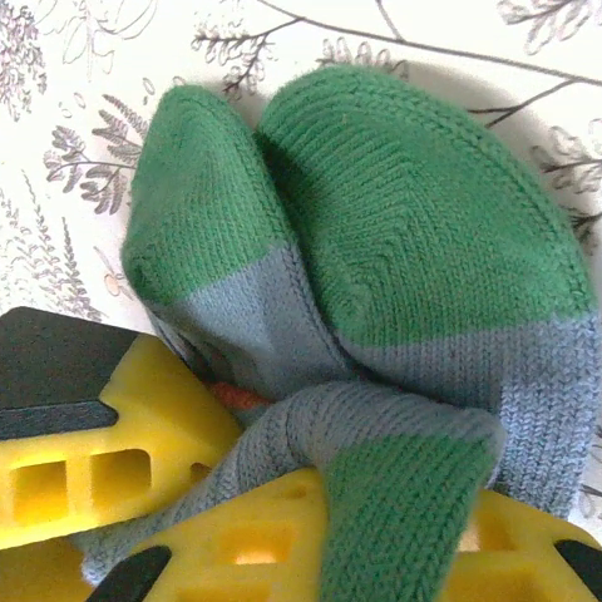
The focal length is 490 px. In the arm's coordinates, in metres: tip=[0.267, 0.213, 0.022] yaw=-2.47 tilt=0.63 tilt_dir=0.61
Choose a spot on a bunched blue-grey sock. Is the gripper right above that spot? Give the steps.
Bunched blue-grey sock: at (378, 238)
Going straight down, the gripper lands at: (407, 440)
Gap right in the image ≈ -0.002 m
Gap up in the image ≈ 0.046 m
Image right, in the arm's axes = (cos(yaw), sin(yaw)) = (cos(-2.47), sin(-2.47)) = (-0.783, -0.622)
Image up, in the arm's axes = (-sin(yaw), cos(yaw)) = (0.622, -0.783)
Move = gap right * image right + gap up * image up = -0.002 * (-0.783, -0.622) + 0.046 * (0.622, -0.783) = (0.030, -0.035) m
Target = tip + move = (0.267, 0.213) + (0.030, -0.035) = (0.297, 0.178) m
Distance to move = sqrt(0.030^2 + (-0.035)^2) = 0.046 m
Lined up (within 0.02 m)? 0.046 >= 0.02, so no
